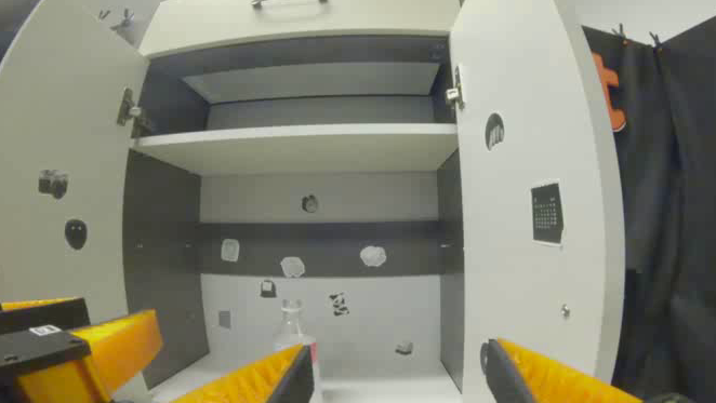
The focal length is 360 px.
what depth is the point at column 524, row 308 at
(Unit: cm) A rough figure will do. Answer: Roughly 25 cm from the viewpoint.
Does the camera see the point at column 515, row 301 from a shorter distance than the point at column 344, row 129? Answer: Yep.
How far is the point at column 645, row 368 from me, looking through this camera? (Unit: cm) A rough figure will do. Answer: It's roughly 67 cm from the lens.
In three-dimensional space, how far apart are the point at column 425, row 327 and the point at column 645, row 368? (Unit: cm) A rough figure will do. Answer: Roughly 77 cm.
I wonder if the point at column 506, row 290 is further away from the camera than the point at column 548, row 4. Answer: Yep.
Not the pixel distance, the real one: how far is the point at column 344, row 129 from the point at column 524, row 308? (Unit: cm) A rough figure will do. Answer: Roughly 32 cm in a straight line.
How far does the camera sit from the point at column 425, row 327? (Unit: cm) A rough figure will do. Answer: About 70 cm.
